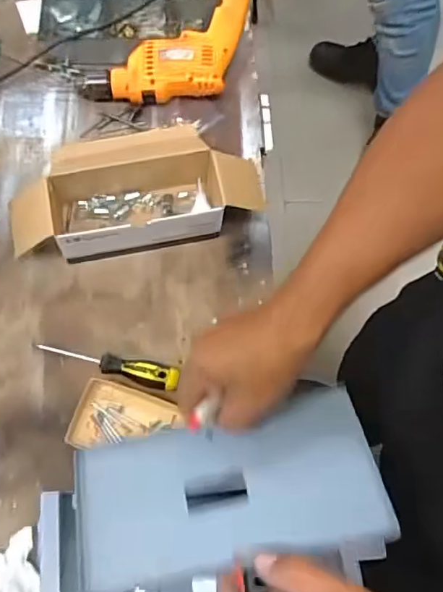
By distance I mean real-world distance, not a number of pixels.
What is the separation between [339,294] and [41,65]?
0.70 metres

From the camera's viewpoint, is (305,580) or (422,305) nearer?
(305,580)

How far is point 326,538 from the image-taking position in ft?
1.33

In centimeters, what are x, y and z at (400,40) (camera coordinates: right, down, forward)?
(40.5, -58.7, 124.7)

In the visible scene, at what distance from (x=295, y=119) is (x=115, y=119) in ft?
3.07

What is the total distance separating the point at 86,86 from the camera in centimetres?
80.2

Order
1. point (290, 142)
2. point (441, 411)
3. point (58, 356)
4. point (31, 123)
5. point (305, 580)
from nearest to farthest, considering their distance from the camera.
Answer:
1. point (305, 580)
2. point (441, 411)
3. point (58, 356)
4. point (31, 123)
5. point (290, 142)

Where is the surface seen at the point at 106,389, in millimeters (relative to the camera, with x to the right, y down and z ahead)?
(-148, 120, 646)

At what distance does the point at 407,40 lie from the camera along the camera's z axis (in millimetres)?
1247

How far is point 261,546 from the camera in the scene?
0.40 metres

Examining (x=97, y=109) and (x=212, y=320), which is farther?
(x=97, y=109)

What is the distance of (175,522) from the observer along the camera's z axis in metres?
0.42

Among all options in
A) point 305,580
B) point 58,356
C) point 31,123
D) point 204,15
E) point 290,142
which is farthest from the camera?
point 290,142

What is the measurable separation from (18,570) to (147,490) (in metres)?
0.24

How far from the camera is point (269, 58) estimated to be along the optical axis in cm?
168.4

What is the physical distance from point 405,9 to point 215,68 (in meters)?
0.64

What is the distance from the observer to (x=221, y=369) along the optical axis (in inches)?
15.89

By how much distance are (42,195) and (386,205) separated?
461 mm

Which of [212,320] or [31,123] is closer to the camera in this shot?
[212,320]

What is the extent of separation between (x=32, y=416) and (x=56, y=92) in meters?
0.52

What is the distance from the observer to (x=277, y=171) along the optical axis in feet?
4.97

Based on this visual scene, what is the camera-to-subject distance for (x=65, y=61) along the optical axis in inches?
33.13

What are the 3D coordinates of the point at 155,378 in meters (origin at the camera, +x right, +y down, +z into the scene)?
(-0.085, 0.102, 0.632)
